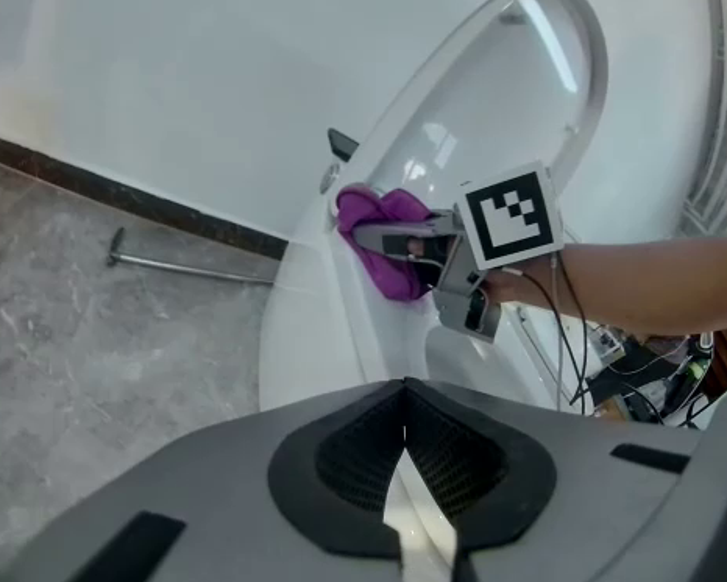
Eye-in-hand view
Could you check which is nearer to the camera, the point at (354, 163) or the point at (431, 184)?
the point at (354, 163)
Depth of the point at (520, 86) from the viewer?
9.3 inches
Camera distance of the point at (406, 77)?
17.2 inches
Could you work out the distance between the point at (431, 184) and the point at (520, 86)?
8.8 inches
What's the range from the camera to the point at (195, 393)?
18.1 inches
Distance from camera to the point at (220, 114): does it exceed 10 inches?
yes
Is the point at (367, 258) less than 20 inches out from the lens?
yes
